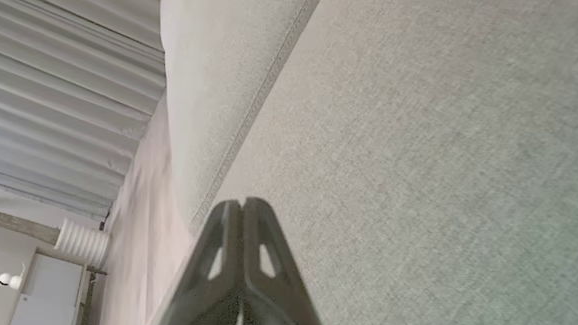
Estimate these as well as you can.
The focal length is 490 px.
Query: distance from camera to pixel 31,318?
Result: Its depth is about 8.3 feet.
Query: Given pixel 38,170 and pixel 458,99, return the one farther from the camera.
Result: It's pixel 38,170.
Query: What depth would a depth sensor at the camera report for pixel 491,39?
Result: Roughly 0.7 feet from the viewpoint.
Query: How far does the camera sit from pixel 71,25?
Result: Roughly 11.5 feet.
